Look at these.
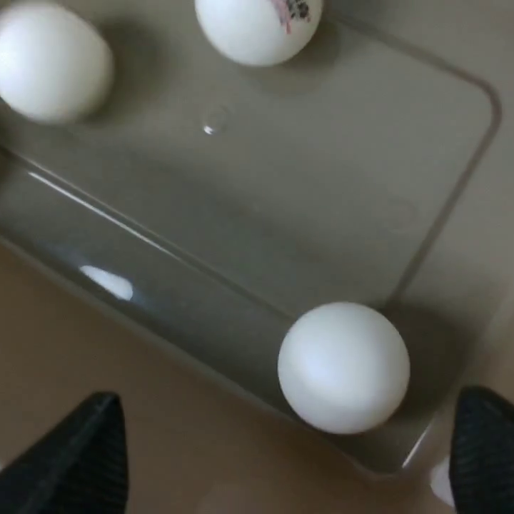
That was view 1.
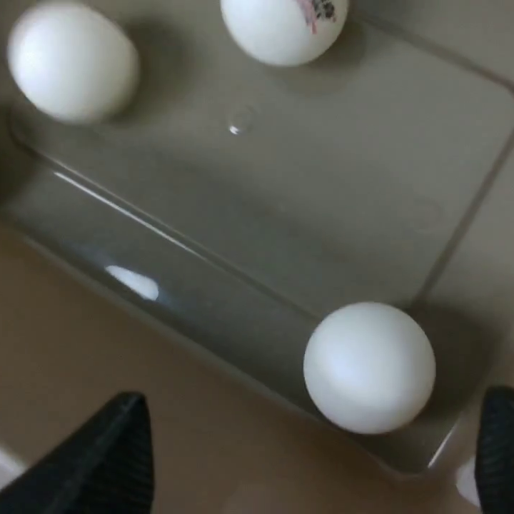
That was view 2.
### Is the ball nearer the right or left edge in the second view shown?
Right

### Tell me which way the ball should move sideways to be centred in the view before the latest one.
Left

